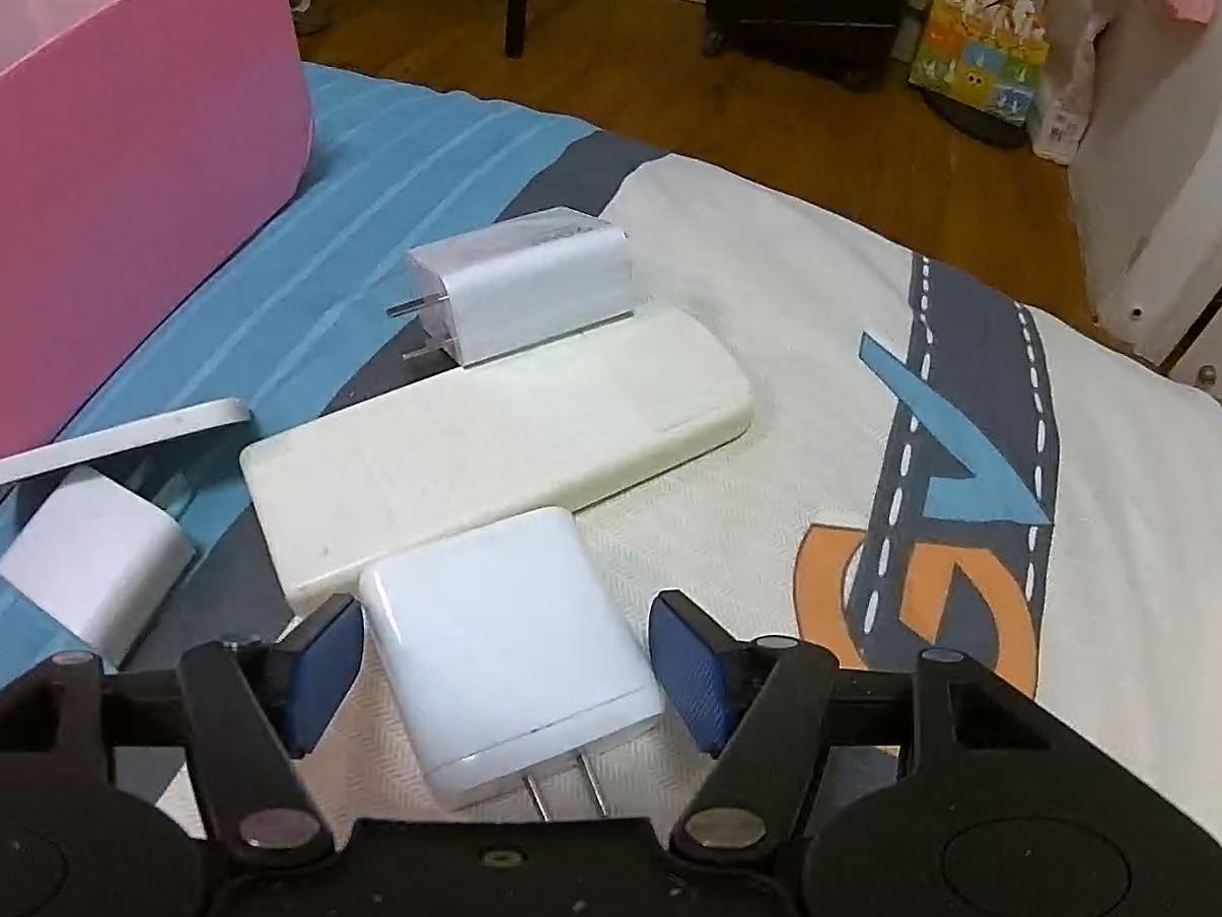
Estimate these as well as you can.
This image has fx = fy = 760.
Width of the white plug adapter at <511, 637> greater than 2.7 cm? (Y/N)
Y.
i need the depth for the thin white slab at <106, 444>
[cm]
The thin white slab at <106, 444> is at a depth of 17.7 cm.
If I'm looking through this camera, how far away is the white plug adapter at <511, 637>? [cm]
In this image, the depth of the white plug adapter at <511, 637> is roughly 15.1 cm.
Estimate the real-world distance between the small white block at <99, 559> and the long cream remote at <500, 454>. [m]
The estimated distance from the long cream remote at <500, 454> to the small white block at <99, 559> is 0.107 m.
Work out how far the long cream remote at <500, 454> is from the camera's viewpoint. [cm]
From the viewpoint of this photo, the long cream remote at <500, 454> is 19.2 cm away.
